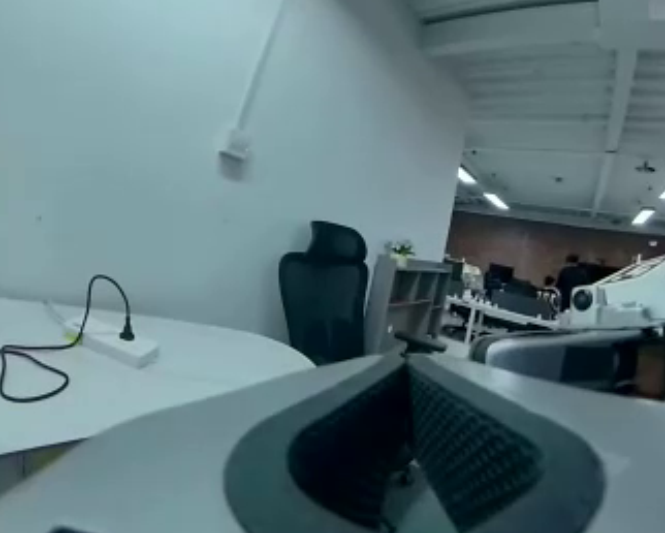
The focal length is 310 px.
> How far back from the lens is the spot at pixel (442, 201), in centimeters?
About 227.8 cm.
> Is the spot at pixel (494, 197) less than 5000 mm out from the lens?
Yes.
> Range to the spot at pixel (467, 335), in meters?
About 4.029 m.
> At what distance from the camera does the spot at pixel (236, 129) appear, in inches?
About 39.4 in.
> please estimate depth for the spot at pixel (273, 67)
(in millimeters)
About 1053 mm.
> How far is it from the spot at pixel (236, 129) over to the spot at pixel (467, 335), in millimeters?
About 3982 mm.
